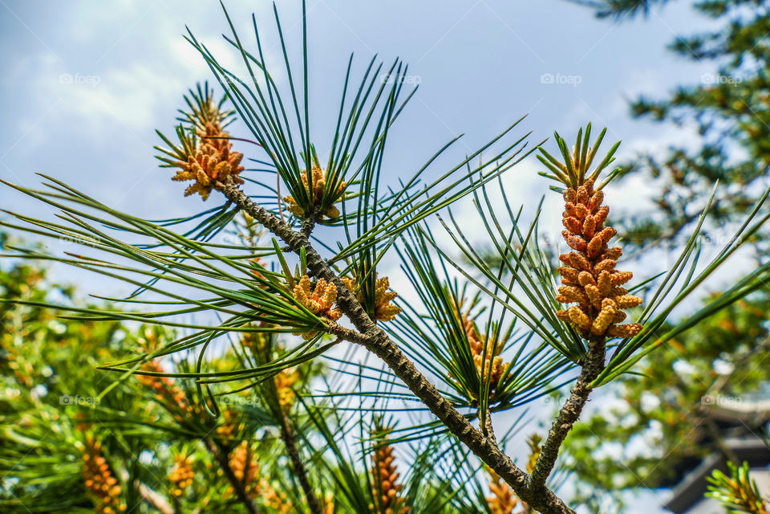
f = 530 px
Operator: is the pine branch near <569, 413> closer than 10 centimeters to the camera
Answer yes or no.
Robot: no
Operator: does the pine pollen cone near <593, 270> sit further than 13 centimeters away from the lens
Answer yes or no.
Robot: yes
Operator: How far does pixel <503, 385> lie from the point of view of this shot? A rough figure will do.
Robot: I'd estimate 23 centimeters.
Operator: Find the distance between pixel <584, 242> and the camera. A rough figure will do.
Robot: I'd estimate 19 centimeters.
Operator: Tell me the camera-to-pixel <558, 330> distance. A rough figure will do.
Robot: Pixel <558, 330> sits about 19 centimeters away.
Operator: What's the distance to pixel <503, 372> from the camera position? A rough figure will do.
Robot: I'd estimate 23 centimeters.
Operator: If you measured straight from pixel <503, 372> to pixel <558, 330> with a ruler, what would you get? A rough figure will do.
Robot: I'd say 5 centimeters.
